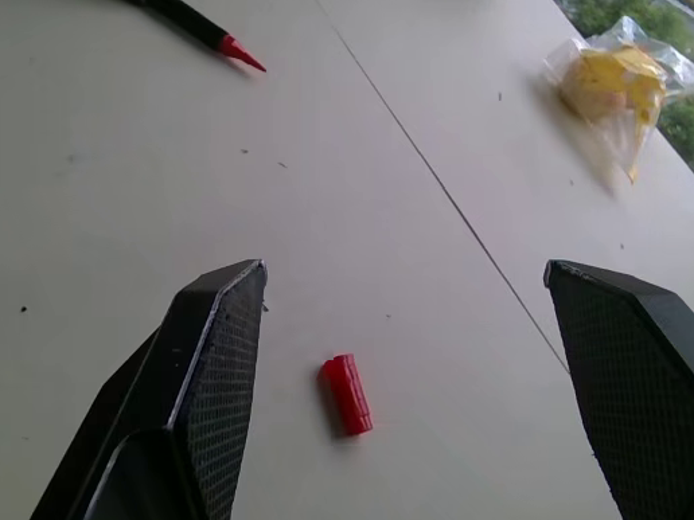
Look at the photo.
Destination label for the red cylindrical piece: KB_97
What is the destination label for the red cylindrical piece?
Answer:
The destination label is KB_97.
Which of these is closer to the viewer: pixel (647,65) or pixel (191,421)? Reply in plain English.
Answer:
It looks like pixel (191,421) is nearer.
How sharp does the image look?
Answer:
Somewhat soft and grainy.
Need to know if pixel (311,366) is further from the camera than pixel (381,90). Write 1 for yes and 0 for no.
Answer:
0
Please tell me the depth of the cap at pixel (347,395) as seen from the camera. Round it. Reply in plain English.
Answer:
Approximately 8 in.
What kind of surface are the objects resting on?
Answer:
They are on a plain, pale surface with a thin dark line running across it.
How far from the camera would you say pixel (573,194) is? Round it. Reply in plain English.
Answer:
16 in or so.
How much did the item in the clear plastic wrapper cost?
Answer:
Can't tell from the photo.
